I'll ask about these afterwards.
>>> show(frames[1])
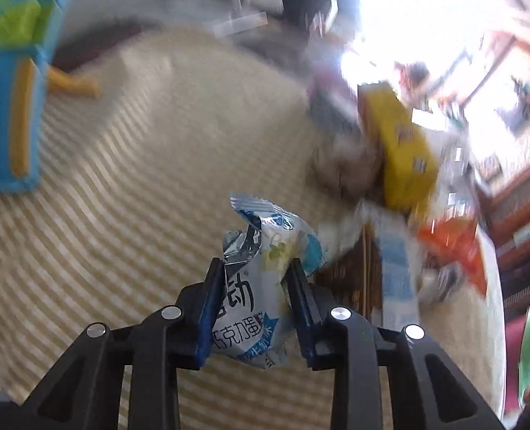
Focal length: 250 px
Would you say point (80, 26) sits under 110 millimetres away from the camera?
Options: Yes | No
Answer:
No
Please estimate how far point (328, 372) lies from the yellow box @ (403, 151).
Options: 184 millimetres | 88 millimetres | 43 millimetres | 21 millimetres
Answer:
184 millimetres
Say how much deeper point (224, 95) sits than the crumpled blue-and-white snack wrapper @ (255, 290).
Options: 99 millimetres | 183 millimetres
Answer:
183 millimetres
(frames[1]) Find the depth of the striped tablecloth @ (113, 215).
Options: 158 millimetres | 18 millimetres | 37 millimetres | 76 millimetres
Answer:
158 millimetres
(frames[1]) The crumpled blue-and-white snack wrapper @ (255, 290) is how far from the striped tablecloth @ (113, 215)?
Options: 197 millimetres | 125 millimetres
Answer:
125 millimetres
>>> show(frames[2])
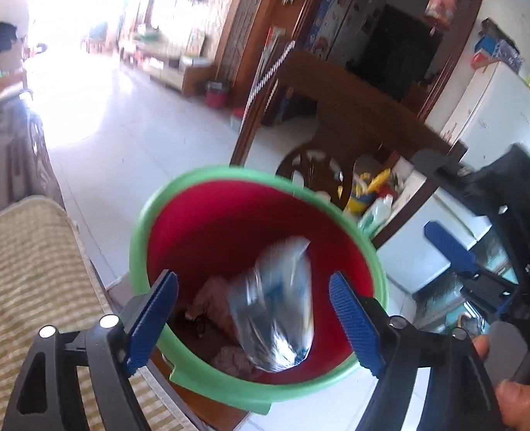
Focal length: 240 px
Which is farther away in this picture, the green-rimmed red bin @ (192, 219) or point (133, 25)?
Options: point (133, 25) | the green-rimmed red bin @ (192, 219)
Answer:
point (133, 25)
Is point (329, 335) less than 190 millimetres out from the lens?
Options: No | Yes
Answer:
No
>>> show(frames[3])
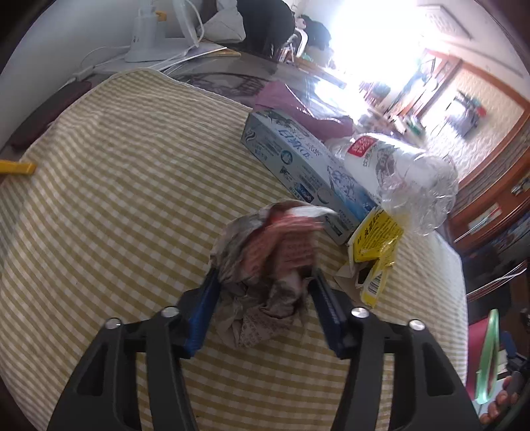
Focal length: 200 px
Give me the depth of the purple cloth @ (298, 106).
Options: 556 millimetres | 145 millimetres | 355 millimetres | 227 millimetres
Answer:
227 millimetres
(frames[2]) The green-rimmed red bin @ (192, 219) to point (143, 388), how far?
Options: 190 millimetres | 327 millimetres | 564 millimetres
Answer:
190 millimetres
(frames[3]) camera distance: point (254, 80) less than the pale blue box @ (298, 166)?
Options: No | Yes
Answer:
No
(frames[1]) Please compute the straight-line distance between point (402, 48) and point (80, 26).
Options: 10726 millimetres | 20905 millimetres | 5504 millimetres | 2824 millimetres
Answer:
5504 millimetres
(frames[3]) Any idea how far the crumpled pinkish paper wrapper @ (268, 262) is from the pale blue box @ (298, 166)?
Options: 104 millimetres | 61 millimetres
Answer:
104 millimetres
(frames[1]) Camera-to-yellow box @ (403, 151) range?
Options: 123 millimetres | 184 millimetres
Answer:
184 millimetres
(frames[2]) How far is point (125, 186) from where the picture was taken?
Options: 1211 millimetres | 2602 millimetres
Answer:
1211 millimetres
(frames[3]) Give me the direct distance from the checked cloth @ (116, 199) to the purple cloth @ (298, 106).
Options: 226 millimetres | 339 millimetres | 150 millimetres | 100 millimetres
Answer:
226 millimetres
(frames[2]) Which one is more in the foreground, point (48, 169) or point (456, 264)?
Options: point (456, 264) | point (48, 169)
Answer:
point (456, 264)
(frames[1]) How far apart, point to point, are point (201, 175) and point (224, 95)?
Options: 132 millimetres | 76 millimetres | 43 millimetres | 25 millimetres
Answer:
132 millimetres
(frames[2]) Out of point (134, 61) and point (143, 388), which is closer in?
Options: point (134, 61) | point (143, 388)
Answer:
point (143, 388)
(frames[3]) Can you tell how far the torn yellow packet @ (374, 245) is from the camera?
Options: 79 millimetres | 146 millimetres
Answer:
146 millimetres
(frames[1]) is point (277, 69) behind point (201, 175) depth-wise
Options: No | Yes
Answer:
Yes
